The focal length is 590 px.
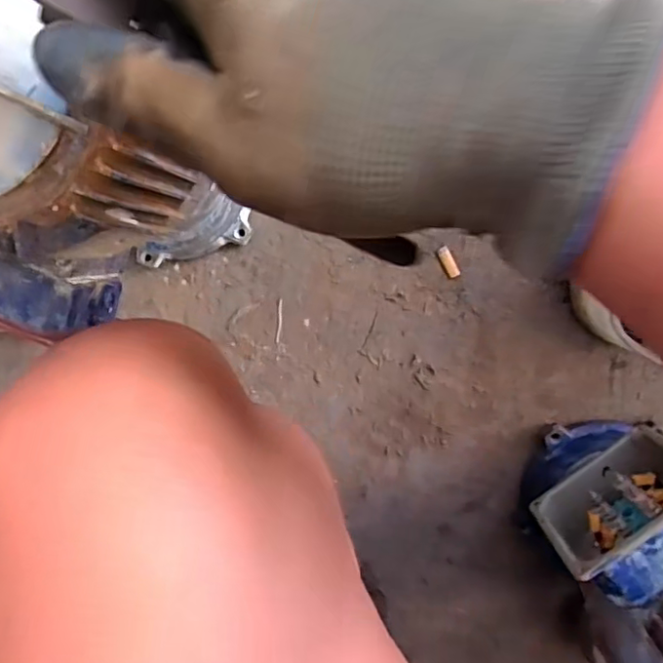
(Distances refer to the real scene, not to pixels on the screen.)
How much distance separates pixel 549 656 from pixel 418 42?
2.307 feet

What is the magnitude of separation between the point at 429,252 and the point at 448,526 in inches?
11.98

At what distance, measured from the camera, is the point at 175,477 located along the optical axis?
0.779 feet

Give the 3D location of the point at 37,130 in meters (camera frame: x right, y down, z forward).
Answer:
(-0.125, -0.085, 0.250)

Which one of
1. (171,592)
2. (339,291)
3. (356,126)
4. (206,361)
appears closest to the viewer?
(356,126)

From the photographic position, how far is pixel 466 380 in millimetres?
620

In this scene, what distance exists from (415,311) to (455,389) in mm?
93

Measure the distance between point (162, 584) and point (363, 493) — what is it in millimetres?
433

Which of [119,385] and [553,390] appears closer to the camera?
[119,385]

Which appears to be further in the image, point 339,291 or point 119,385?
point 339,291

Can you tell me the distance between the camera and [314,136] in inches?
5.57

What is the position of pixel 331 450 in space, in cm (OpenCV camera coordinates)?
(0.1, 12.9, 63.5)

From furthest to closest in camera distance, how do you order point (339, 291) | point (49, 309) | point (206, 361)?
point (339, 291) → point (49, 309) → point (206, 361)

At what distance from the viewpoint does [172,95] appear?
0.152 m

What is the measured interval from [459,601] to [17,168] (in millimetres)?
619

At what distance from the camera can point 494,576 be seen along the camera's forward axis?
644 mm

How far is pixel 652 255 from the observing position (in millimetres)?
189

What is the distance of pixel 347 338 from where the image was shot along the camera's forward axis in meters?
0.615

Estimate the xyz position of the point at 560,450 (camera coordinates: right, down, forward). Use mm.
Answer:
(232, 121, 598)

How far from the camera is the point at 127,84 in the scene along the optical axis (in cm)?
15.7

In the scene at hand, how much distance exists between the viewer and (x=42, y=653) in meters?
0.228

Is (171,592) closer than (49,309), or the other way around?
(171,592)

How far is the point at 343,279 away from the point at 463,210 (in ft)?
1.525
